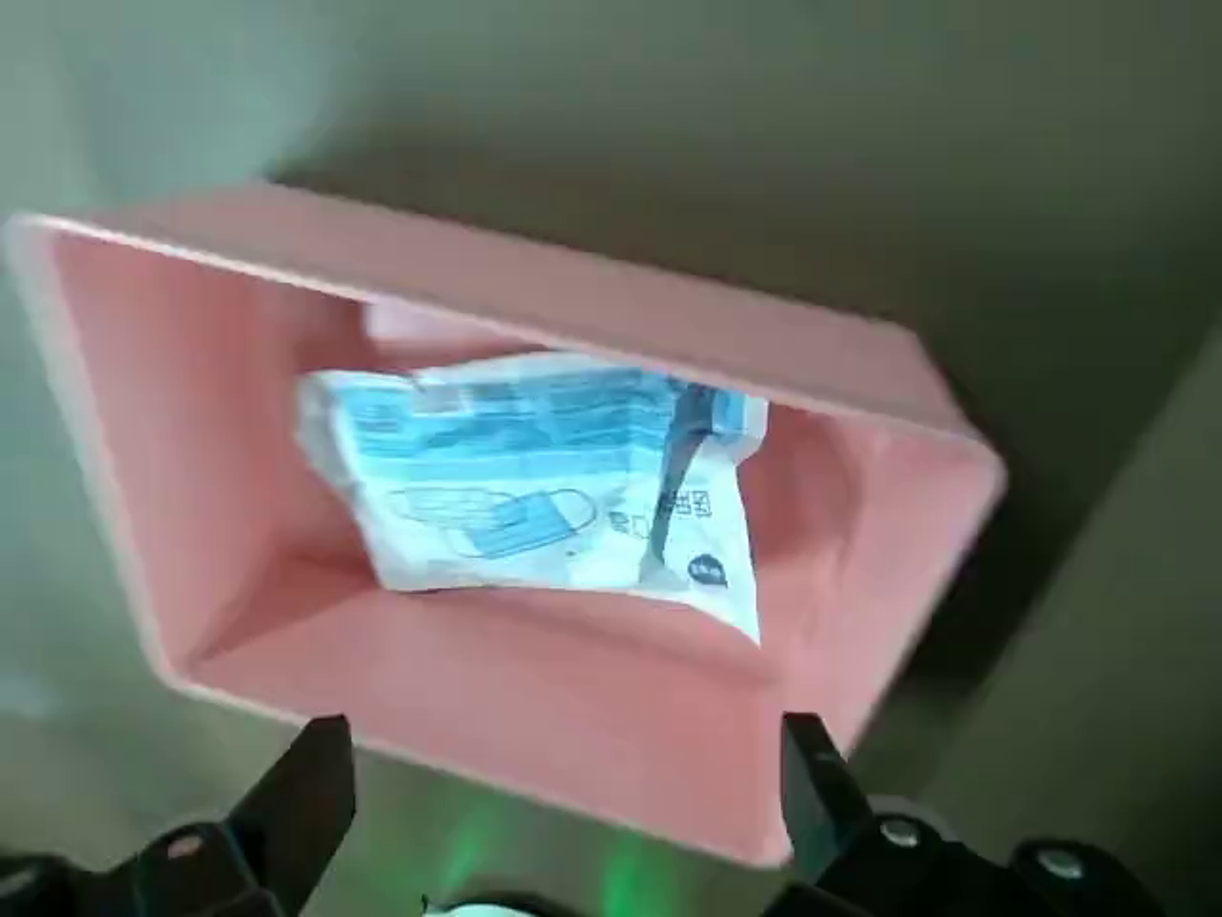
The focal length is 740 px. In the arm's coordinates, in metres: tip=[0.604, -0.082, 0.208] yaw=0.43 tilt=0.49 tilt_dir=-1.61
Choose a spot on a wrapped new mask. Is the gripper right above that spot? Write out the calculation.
Wrapped new mask: at (535, 478)
Where the gripper would land: (693, 376)
Offset right in the image ~ -0.072 m
Offset up in the image ~ -0.059 m
Image right, in the arm's axes = (cos(yaw), sin(yaw)) = (cos(0.43), sin(0.43)) = (0.909, 0.417)
Image up, in the arm's axes = (-sin(yaw), cos(yaw)) = (-0.417, 0.909)
Move = offset right * image right + offset up * image up = -0.072 * (0.909, 0.417) + (-0.059) * (-0.417, 0.909) = (-0.041, -0.084) m
Target = tip + move = (0.604, -0.082) + (-0.041, -0.084) = (0.563, -0.166) m
Length of the move = sqrt((-0.041)**2 + (-0.084)**2) = 0.093 m
Lined up (within 0.02 m)? 0.093 >= 0.02, so no
